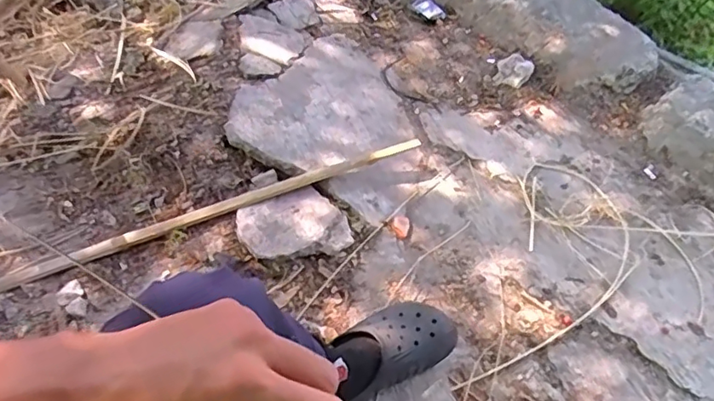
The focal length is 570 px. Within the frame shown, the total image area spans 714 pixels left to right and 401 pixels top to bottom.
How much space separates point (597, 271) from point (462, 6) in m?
1.00

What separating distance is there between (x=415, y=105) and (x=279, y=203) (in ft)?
1.67

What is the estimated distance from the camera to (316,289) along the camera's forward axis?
1091mm

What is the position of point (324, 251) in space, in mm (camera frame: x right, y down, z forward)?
(-66, 101, 1127)

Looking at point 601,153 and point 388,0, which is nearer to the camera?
point 601,153

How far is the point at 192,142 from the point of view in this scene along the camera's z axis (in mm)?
1255

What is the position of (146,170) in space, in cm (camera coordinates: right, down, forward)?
(-46.4, -6.6, 123.3)

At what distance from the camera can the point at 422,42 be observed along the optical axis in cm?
170.1

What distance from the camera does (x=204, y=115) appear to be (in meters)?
1.31

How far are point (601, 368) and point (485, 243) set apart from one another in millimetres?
315

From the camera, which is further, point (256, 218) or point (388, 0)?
point (388, 0)

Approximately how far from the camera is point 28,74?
4.808 ft

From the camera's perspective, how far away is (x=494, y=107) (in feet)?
4.94

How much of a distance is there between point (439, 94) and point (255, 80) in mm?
499

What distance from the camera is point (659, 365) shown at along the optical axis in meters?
1.06

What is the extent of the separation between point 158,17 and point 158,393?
1.56m

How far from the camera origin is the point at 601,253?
120.5cm

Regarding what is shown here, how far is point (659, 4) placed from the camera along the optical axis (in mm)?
1852

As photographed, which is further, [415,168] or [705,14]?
[705,14]

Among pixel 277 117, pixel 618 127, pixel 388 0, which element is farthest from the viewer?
pixel 388 0

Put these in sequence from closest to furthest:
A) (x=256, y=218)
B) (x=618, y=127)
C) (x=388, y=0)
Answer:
(x=256, y=218) < (x=618, y=127) < (x=388, y=0)

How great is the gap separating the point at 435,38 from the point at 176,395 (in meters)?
1.59

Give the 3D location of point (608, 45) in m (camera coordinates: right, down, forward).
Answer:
(0.705, -0.435, 1.585)
